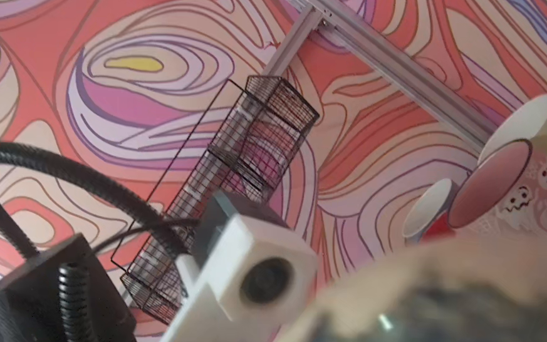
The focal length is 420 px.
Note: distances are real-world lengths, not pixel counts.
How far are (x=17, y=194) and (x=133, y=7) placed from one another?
14.55 inches

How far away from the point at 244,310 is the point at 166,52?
2.282ft

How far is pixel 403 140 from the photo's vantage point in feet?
2.63

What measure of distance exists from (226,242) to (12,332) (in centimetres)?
12.0

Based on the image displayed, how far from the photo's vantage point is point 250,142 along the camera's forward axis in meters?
0.74

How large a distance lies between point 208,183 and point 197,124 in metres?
0.10

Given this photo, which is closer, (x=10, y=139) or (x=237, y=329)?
(x=237, y=329)

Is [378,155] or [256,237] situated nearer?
[256,237]

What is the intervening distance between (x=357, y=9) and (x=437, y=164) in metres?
0.29

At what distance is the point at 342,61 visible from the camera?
81.1 cm

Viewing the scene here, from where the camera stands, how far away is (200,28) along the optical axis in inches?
31.10

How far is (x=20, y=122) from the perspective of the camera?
72.2 centimetres

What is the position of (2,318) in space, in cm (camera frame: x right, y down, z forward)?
(-12.7, 6.4, 17.8)

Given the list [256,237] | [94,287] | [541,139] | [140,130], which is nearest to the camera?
[256,237]

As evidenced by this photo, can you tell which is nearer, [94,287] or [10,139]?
[94,287]

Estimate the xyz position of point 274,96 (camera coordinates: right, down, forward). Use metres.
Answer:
(-0.004, -0.112, 0.741)

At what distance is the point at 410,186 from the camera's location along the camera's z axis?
78.8 cm

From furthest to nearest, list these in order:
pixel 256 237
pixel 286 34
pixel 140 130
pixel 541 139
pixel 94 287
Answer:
1. pixel 286 34
2. pixel 140 130
3. pixel 541 139
4. pixel 94 287
5. pixel 256 237

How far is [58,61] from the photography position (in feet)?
2.46

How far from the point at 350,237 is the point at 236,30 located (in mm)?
401

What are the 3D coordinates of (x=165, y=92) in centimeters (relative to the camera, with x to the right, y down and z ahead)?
(-19.6, -12.5, 76.2)

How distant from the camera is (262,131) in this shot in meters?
0.74

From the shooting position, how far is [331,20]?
2.598 feet
